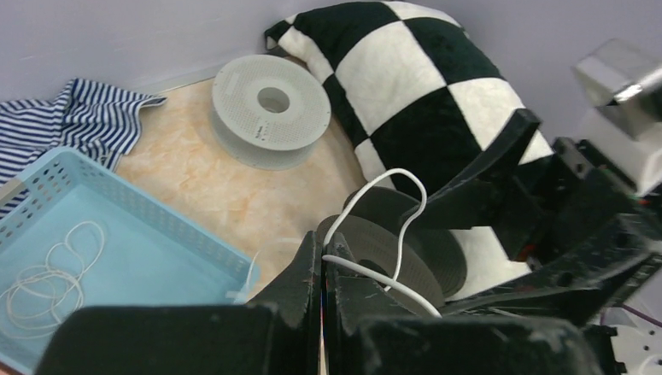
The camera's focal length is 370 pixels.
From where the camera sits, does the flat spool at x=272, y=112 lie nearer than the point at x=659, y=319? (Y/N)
Y

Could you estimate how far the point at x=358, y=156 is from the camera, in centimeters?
64.4 centimeters

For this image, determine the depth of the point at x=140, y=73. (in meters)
0.617 meters

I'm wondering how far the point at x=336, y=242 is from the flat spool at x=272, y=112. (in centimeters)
54.2 centimeters

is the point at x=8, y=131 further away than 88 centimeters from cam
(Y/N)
N

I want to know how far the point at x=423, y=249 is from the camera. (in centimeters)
49.4 centimeters

